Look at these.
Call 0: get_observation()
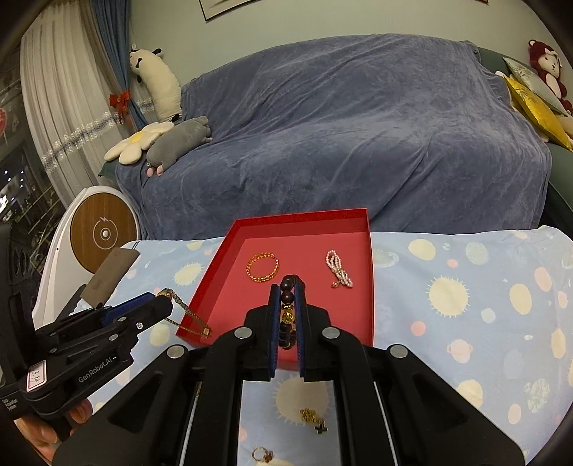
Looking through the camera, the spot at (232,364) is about 0.06 m away.
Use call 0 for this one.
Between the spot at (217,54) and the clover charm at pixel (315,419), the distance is 1.89 m.
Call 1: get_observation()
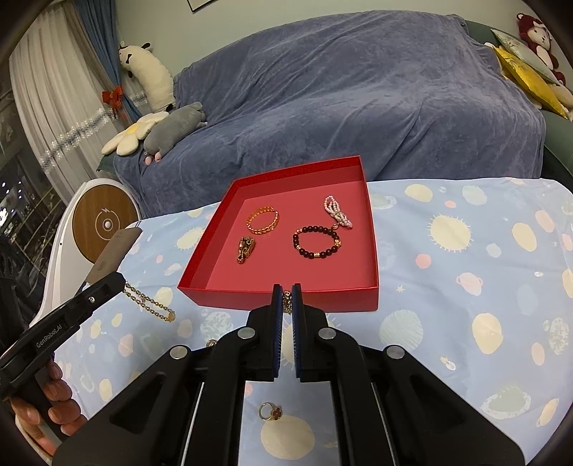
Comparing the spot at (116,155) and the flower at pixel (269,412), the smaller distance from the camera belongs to the flower at pixel (269,412).
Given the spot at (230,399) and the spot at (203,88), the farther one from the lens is the spot at (203,88).
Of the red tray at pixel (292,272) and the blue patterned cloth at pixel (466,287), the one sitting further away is the red tray.
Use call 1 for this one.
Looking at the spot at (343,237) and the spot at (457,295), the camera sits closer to the spot at (457,295).
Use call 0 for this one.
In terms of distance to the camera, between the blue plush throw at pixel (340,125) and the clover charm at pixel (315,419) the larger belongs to the blue plush throw.
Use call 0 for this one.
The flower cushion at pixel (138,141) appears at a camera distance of 1.05 m.
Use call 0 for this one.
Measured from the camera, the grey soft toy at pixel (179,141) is 1.05 m away.
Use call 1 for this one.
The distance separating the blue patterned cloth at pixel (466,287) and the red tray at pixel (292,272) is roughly 0.22 m.
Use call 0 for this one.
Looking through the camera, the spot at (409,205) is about 0.68 m away.
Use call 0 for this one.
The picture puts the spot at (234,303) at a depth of 0.32 m.
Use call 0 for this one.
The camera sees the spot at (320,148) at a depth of 0.73 m.
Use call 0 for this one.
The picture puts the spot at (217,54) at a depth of 1.17 m.
